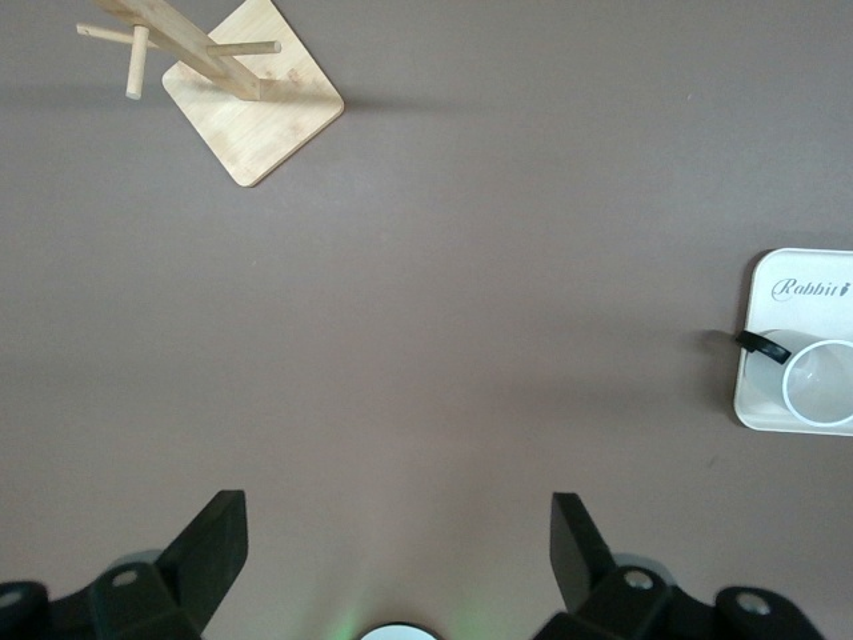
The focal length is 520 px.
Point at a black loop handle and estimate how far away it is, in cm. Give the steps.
Location: (751, 340)
Endpoints: (739, 335), (786, 359)
Apparent span = √((786 - 739)² + (359 - 335)²) = 53 px
Real span ≈ 5.4 cm
Distance = focal length × real span / apparent span = 520 × 5.4 / 53 = 53.0 cm
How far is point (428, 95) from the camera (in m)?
0.60
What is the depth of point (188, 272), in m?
0.65
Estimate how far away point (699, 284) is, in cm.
61.5
